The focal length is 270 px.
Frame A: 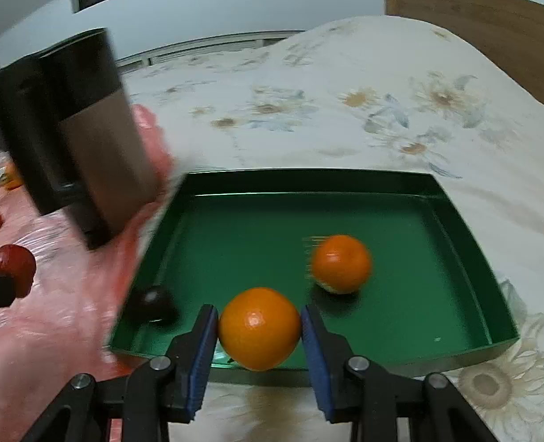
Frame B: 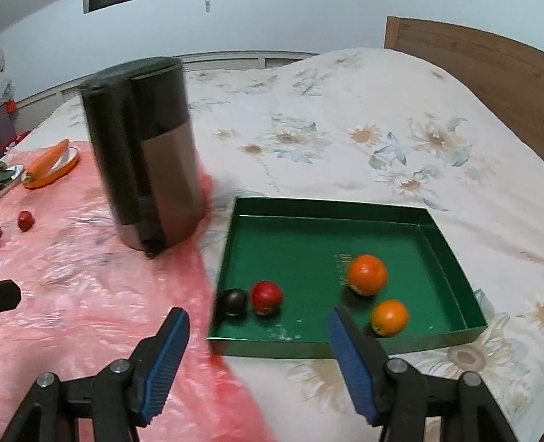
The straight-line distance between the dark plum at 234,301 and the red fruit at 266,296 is 3.2 cm.
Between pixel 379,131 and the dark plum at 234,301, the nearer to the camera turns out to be the dark plum at 234,301.
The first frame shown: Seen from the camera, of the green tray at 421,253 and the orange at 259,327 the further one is the green tray.
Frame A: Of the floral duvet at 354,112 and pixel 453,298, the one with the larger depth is the floral duvet at 354,112.
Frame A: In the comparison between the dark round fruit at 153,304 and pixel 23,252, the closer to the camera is pixel 23,252.
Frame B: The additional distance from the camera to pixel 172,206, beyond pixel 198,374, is 13.1 cm.
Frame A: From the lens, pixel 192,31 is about 150.7 cm away.
